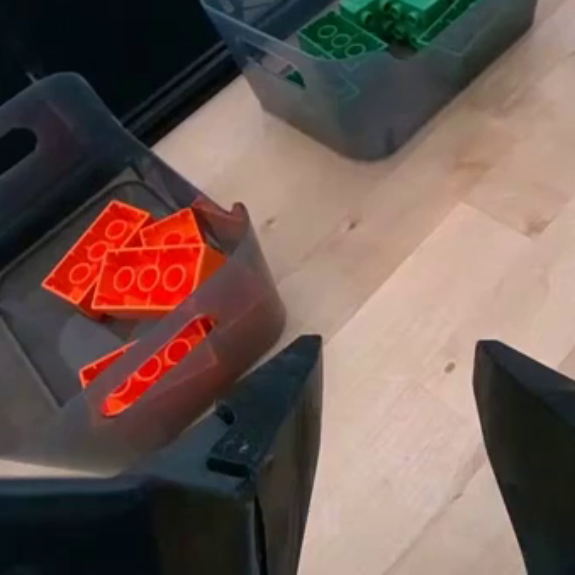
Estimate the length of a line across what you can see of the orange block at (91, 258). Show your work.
Real span ~ 6.2 cm
Edges: (69, 300), (121, 202)
Span in pixels = sqrt((121 - 69)**2 + (300 - 202)**2) = 111 px
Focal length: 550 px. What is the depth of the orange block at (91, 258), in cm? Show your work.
Depth = focal length * real span / span in pixels = 550 * 6.2 / 111 = 30.7 cm
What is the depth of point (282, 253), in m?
0.312
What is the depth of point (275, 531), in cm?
7.2
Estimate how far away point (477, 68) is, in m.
0.340
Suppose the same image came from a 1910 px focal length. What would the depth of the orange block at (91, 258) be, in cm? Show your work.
Depth = focal length * real span / span in pixels = 1910 * 6.2 / 111 = 106.7 cm
